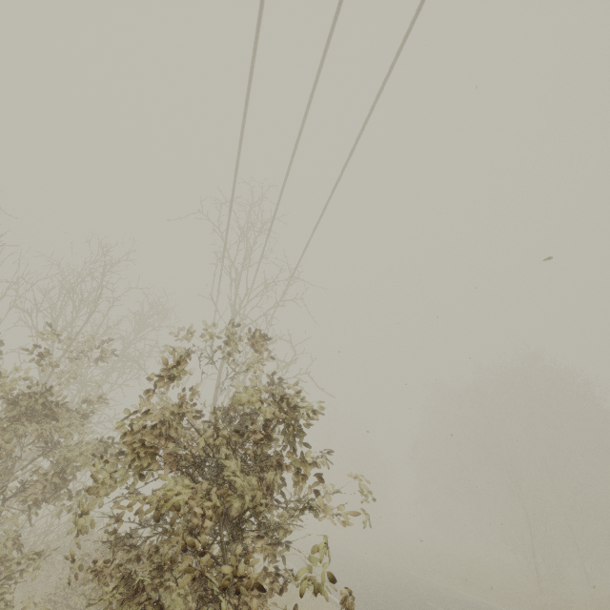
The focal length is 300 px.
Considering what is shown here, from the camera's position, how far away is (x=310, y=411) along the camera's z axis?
3016mm

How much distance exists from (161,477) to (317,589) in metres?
1.50

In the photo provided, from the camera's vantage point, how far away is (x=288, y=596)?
11367 mm

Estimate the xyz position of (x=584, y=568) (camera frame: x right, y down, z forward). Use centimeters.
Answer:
(1667, 1570, 1817)

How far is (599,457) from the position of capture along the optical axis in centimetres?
2269

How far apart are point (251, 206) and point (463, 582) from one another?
23.9 meters

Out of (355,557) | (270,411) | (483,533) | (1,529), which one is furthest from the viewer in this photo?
(483,533)

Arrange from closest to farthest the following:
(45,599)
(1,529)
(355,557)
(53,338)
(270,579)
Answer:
(270,579)
(53,338)
(1,529)
(45,599)
(355,557)

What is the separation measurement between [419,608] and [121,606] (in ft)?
45.9

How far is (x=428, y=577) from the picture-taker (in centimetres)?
1839

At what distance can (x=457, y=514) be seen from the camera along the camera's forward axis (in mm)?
34062

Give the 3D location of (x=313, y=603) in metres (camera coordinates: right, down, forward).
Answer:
(0.31, 11.31, 11.55)

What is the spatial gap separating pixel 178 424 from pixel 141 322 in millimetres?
12167

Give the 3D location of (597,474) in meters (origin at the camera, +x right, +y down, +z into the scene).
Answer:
(21.81, 12.63, 22.77)

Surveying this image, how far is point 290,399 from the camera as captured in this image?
346 centimetres

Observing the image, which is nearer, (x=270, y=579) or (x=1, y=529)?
(x=270, y=579)

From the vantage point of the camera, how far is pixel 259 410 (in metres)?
2.80

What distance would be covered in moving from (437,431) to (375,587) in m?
26.5

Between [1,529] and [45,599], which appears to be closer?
[1,529]

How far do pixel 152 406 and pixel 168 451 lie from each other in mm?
685

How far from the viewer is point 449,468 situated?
32500mm

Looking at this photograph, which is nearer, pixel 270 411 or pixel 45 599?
pixel 270 411
